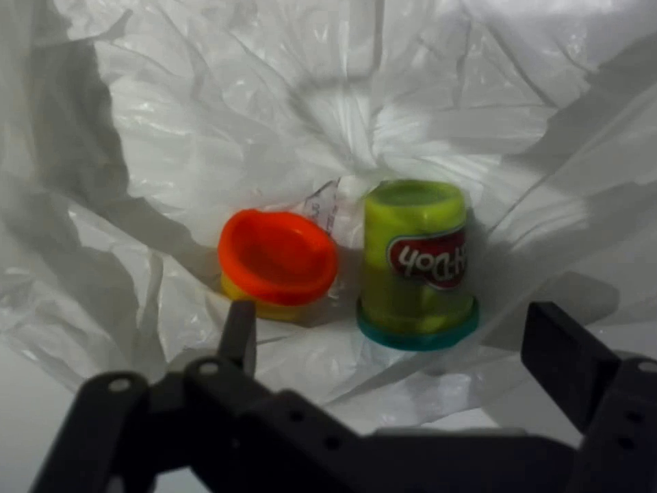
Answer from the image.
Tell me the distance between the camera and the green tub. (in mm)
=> 192
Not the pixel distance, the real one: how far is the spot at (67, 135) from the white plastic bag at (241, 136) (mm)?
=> 76
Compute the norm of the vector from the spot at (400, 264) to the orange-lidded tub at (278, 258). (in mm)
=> 55
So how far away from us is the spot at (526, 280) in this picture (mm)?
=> 217
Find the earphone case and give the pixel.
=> Earphone case not found.
